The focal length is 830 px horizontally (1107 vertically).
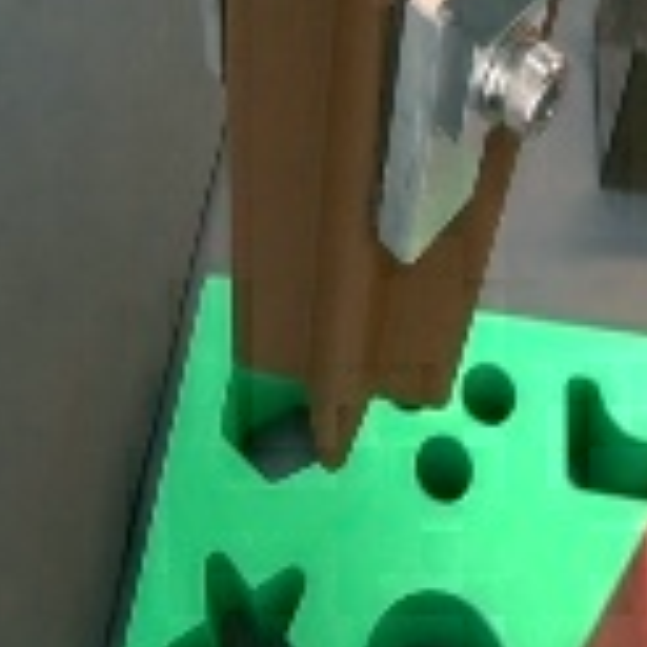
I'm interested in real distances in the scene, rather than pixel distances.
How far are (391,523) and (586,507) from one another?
73 mm

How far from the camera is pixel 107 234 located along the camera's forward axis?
1.275 feet

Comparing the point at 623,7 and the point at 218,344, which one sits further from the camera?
the point at 623,7

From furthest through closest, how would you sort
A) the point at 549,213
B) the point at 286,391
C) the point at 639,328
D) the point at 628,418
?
the point at 549,213
the point at 639,328
the point at 286,391
the point at 628,418

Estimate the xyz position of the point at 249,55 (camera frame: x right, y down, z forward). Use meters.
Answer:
(-0.013, -0.035, 0.141)

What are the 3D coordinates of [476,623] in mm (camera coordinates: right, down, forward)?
(55, 82, 307)

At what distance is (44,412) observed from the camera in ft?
1.131

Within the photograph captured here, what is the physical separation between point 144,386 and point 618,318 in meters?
0.230

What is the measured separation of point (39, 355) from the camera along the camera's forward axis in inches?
13.71

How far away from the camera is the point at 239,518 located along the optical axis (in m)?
0.319

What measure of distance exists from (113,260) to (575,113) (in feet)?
0.864

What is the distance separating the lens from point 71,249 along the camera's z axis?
37.1 cm

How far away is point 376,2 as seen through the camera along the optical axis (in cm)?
12.1

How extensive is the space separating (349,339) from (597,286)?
0.915ft

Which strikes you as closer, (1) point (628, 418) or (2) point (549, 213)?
(1) point (628, 418)

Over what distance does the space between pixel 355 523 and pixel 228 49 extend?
20.0 cm

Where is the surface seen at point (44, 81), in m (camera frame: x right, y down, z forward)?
(-0.132, -0.086, 0.379)

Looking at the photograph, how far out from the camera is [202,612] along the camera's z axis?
30.4 centimetres

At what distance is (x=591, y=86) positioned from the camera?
0.475m

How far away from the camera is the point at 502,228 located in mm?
435

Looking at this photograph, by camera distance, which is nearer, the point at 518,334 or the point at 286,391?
the point at 518,334

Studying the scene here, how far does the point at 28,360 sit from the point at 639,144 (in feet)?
0.997

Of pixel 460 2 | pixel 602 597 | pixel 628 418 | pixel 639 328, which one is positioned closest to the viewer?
pixel 460 2
